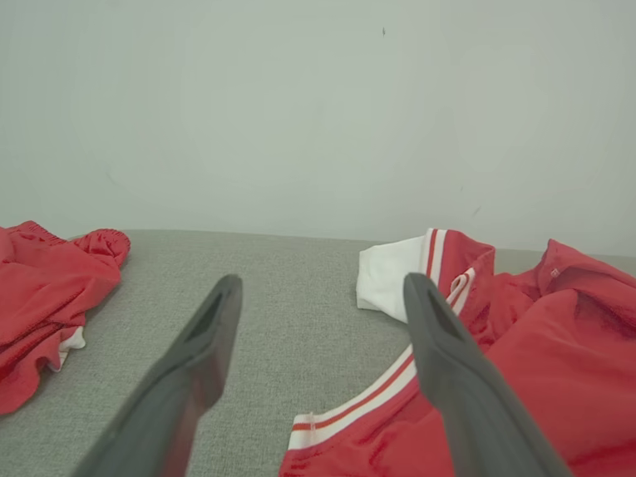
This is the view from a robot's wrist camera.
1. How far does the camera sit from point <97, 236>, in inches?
15.4 inches
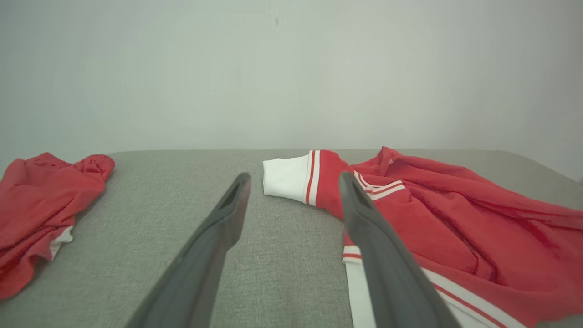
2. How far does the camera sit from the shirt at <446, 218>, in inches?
9.9 inches
